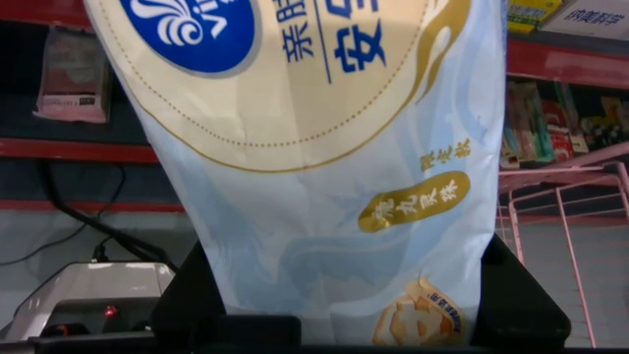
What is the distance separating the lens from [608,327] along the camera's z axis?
4.435 feet

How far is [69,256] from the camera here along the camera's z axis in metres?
1.014

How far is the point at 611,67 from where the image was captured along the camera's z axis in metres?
0.395

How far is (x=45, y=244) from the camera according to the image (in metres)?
1.006

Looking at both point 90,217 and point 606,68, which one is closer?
point 606,68

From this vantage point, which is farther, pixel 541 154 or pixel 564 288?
pixel 564 288

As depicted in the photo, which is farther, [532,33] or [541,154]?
[541,154]

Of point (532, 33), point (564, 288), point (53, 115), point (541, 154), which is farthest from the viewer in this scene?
point (564, 288)

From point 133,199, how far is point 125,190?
0.123 ft

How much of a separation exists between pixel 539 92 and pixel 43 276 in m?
1.549

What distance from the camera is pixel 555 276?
4.361 feet

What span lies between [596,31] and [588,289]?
1.441 m

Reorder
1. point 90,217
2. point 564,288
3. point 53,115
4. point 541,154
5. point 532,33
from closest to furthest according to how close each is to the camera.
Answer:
point 532,33
point 53,115
point 541,154
point 90,217
point 564,288

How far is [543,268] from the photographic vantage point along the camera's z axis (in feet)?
4.351

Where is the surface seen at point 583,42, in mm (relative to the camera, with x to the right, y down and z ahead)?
(321, -163, 377)

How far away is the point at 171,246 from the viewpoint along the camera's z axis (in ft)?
3.562

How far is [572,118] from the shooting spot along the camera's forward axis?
87.0 centimetres

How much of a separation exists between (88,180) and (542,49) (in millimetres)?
1178

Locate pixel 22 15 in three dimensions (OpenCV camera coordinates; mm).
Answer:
(-265, -150, 292)

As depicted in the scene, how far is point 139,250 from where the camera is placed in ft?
3.486

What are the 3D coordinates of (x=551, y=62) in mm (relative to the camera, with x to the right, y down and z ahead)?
(288, -141, 383)

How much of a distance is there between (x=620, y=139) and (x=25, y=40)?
1.460m

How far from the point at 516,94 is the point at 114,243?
1.280 meters
